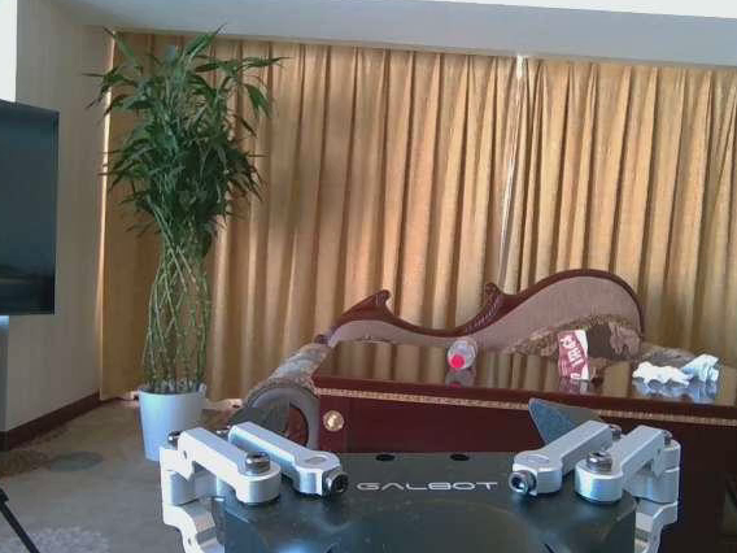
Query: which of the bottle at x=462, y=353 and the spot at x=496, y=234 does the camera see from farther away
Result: Ranking the bottle at x=462, y=353 and the spot at x=496, y=234 by depth, the farther comes out as the spot at x=496, y=234.
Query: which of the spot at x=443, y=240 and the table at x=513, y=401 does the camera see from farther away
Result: Ranking the spot at x=443, y=240 and the table at x=513, y=401 by depth, the farther comes out as the spot at x=443, y=240.
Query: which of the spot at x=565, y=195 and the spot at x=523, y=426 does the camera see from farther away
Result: Ranking the spot at x=565, y=195 and the spot at x=523, y=426 by depth, the farther comes out as the spot at x=565, y=195.
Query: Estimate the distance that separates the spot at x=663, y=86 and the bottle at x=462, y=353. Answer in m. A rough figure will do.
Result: As the crow flies, the spot at x=663, y=86 to the bottle at x=462, y=353 is 2.9 m.
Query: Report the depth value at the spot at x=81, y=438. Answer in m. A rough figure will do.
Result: Seen from the camera, the spot at x=81, y=438 lies at a depth of 2.8 m.
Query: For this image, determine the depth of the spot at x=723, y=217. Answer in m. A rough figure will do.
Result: Measured from the camera, the spot at x=723, y=217 is 3.1 m away.
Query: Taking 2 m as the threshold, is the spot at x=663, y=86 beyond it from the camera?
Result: yep
